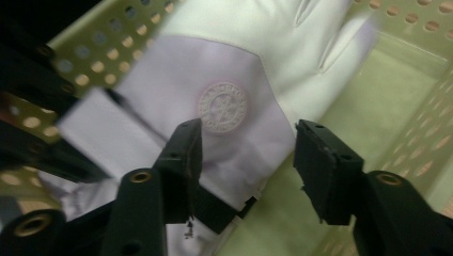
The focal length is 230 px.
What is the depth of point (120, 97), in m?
0.102
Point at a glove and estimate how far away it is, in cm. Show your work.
Pixel: (247, 66)
Edge pixels: (71, 111), (332, 100)
Apparent size = √((332 − 71)² + (111 − 100)²) = 261 px
Actual size ≈ 14.1 cm
Depth = focal length × actual size ÷ apparent size = 230 × 14.1 ÷ 261 = 12.4 cm
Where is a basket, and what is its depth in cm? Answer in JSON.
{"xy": [389, 115], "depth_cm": 17.3}
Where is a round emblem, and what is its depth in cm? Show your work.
Pixel: (222, 106)
Edge pixels: (222, 83), (222, 132)
Apparent size = 132 − 83 = 49 px
Actual size ≈ 2.4 cm
Depth = focal length × actual size ÷ apparent size = 230 × 2.4 ÷ 49 = 11.3 cm
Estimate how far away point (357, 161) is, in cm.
6.7
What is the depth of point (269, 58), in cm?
12.5
